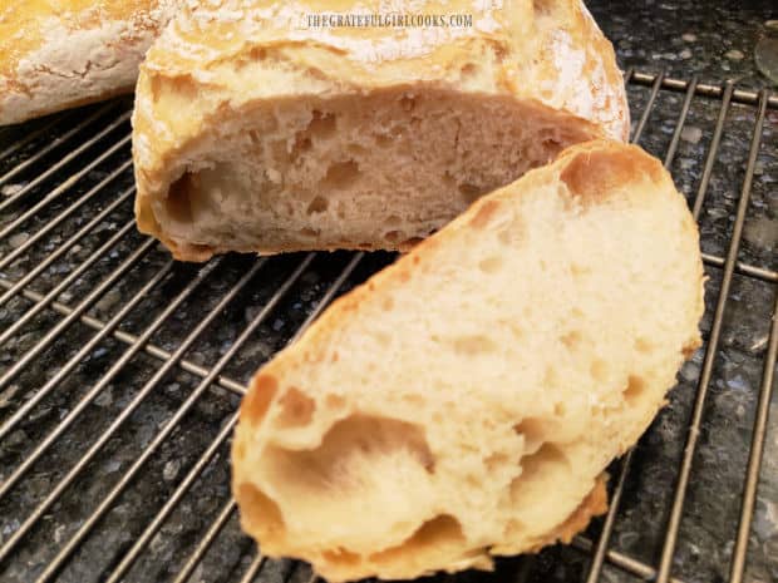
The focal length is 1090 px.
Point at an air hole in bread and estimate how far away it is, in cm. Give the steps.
Location: (349, 469)
Opposite edges: (267, 488), (429, 451)
Span in pixels = √((429 − 267)² + (488 − 451)²) = 166 px
Actual span ≈ 3.9 cm
Distance = focal length × actual span / span in pixels = 1090 × 3.9 / 166 = 25.6 cm
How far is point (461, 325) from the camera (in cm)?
26.3
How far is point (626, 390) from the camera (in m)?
0.278
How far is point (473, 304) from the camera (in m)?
0.268
